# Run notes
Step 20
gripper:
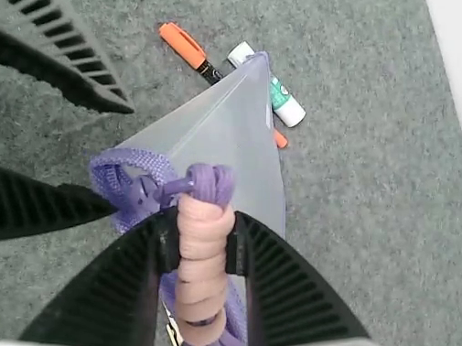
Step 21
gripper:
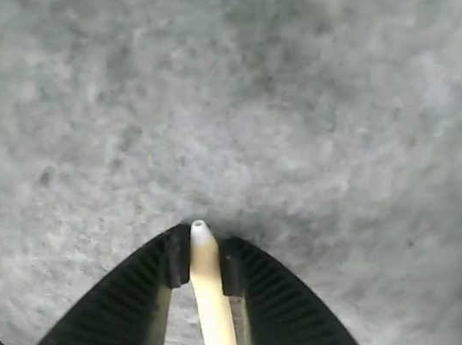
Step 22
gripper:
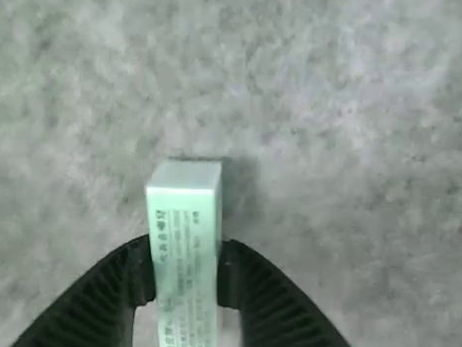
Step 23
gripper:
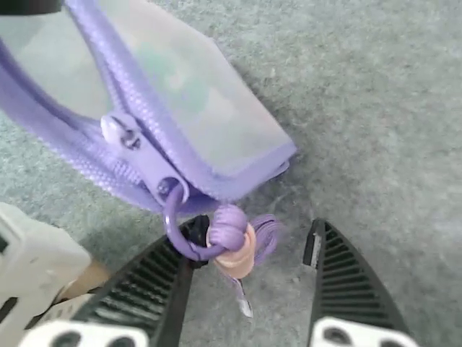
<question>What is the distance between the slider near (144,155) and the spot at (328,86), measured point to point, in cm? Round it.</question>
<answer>22 centimetres</answer>
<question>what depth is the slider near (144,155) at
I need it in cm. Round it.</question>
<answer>10 centimetres</answer>
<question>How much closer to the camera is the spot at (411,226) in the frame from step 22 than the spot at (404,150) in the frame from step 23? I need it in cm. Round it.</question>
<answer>14 centimetres</answer>
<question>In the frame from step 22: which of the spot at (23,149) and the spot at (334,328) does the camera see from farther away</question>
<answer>the spot at (23,149)</answer>
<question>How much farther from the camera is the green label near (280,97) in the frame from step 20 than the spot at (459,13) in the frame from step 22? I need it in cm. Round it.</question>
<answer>25 centimetres</answer>
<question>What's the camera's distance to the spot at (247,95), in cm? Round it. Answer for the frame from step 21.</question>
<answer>9 centimetres</answer>
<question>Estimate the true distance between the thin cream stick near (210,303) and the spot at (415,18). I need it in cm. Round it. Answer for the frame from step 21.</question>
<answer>10 centimetres</answer>
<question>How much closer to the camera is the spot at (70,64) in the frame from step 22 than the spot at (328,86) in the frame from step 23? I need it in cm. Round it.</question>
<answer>18 centimetres</answer>
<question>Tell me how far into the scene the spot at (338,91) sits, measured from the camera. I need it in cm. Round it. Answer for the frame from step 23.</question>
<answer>28 centimetres</answer>
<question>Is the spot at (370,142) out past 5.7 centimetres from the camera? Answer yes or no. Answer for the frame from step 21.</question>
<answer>yes</answer>
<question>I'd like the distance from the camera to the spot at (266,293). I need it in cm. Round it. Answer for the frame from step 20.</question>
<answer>10 centimetres</answer>
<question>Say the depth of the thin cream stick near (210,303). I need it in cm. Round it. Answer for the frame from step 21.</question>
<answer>12 centimetres</answer>
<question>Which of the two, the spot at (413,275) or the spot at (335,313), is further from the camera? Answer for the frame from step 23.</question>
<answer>the spot at (413,275)</answer>
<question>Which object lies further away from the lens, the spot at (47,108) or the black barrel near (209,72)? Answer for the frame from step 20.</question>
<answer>the black barrel near (209,72)</answer>
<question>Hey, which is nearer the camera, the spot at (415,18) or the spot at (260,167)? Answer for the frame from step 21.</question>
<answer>the spot at (415,18)</answer>
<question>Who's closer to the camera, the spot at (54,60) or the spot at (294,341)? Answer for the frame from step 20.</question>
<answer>the spot at (294,341)</answer>
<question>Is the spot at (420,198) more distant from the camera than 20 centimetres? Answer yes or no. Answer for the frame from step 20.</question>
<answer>yes</answer>
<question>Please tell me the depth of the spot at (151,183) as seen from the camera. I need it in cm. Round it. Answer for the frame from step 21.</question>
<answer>11 centimetres</answer>
